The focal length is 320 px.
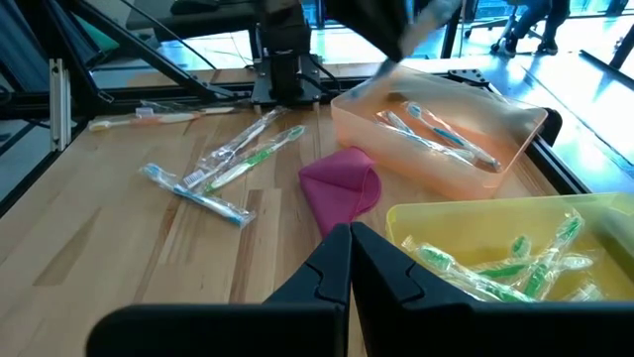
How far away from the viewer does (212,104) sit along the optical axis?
0.59 m

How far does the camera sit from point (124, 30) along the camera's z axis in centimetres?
50.4

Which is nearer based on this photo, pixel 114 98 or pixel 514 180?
pixel 514 180

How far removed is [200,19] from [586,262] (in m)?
0.93

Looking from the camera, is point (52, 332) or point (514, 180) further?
point (514, 180)

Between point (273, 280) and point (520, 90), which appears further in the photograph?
point (520, 90)

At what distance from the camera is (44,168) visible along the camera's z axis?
47.8 centimetres

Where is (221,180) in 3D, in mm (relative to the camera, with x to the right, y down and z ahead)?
(-141, 4, 444)

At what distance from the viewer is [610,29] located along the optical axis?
134.35 inches

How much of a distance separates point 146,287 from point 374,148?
324 mm

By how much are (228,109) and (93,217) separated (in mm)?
279

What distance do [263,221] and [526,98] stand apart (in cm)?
273.8

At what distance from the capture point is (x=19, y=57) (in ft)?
7.80

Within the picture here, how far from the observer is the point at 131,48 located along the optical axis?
515 mm

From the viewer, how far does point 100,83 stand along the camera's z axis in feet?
1.97

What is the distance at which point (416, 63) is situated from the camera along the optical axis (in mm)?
712

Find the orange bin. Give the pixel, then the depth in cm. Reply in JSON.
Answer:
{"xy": [436, 130], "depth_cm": 50.5}

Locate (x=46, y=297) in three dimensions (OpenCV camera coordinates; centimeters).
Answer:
(-28.1, 12.1, 32.0)
